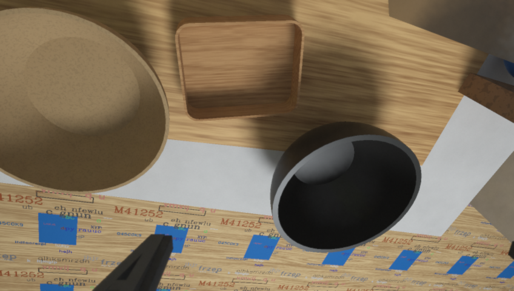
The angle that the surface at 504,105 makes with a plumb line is 0°.
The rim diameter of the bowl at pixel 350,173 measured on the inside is 4.8 inches.
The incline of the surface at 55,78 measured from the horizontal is 0°.
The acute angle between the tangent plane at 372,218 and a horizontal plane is 80°.
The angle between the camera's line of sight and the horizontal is 56°.
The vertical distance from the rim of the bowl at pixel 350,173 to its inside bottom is 2.4 inches.
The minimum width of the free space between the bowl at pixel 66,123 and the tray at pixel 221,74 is 0.6 inches.
